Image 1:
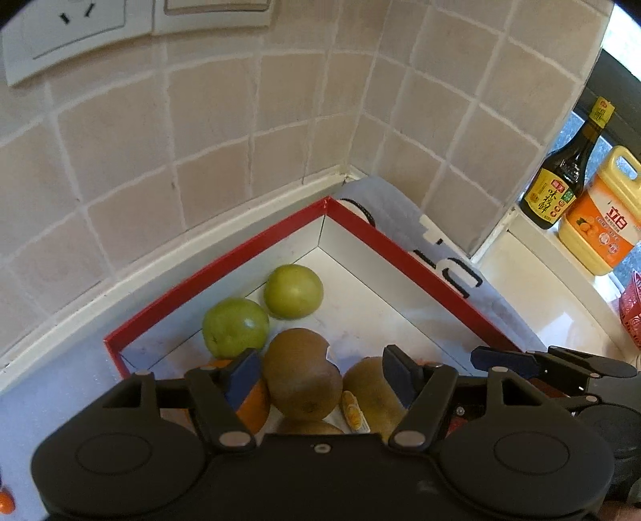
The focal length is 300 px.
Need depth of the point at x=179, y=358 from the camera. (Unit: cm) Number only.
21.8
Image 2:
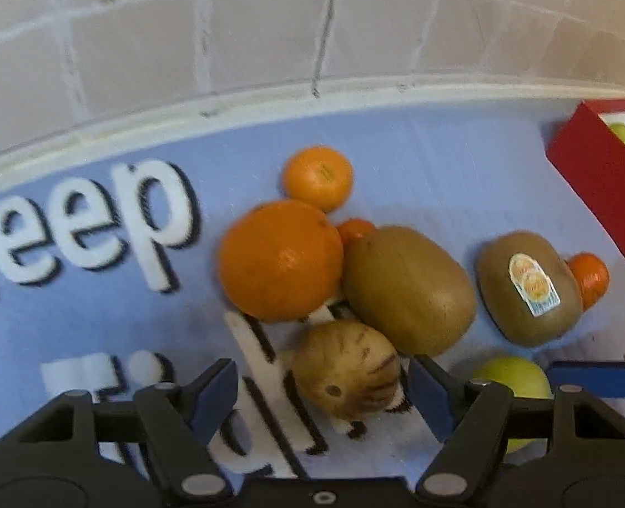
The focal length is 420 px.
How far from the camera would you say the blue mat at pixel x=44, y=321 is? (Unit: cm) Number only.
17.2
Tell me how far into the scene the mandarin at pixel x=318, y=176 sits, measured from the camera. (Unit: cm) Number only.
22.0
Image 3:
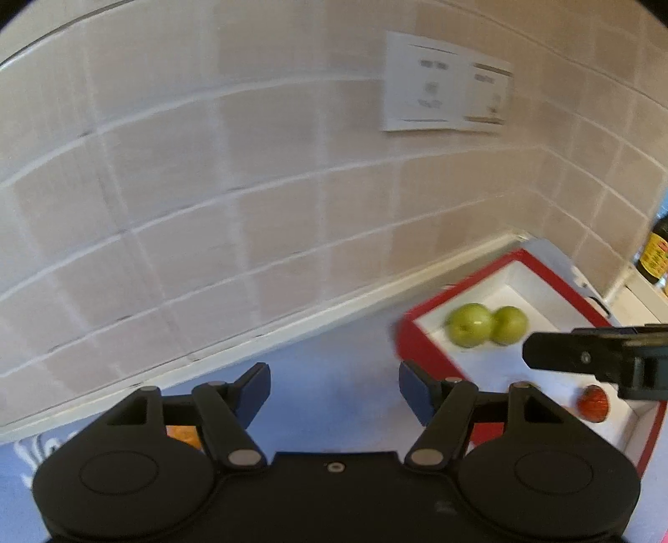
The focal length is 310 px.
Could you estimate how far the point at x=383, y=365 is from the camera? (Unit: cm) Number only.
31.7
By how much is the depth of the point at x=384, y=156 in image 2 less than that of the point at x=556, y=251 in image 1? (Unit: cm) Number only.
14.2
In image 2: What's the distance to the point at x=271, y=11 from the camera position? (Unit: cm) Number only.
20.2
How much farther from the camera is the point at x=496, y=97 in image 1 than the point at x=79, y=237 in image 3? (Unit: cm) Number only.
3.4
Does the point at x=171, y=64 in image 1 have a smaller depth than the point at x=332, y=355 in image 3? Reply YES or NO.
YES
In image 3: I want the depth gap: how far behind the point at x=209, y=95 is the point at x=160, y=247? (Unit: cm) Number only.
5.0
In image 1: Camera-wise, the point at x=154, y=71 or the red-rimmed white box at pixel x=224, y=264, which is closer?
point at x=154, y=71
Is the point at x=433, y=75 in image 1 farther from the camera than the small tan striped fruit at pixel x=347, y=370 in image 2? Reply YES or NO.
YES
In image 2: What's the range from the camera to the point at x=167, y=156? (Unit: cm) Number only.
22.2
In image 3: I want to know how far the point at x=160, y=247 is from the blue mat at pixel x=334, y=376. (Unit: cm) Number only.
20.1
